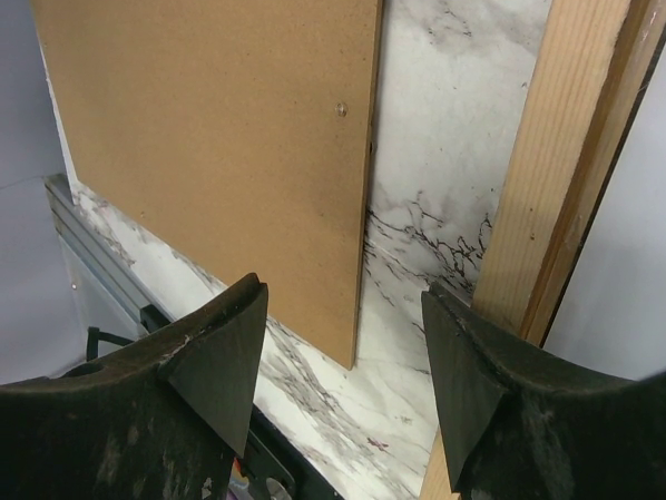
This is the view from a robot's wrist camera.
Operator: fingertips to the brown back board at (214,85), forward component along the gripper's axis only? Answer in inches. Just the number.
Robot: 4.0
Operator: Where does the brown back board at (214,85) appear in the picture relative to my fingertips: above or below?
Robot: above
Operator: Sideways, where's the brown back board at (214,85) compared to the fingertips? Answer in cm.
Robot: left by 6.1
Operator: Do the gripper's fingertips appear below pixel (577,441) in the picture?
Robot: no
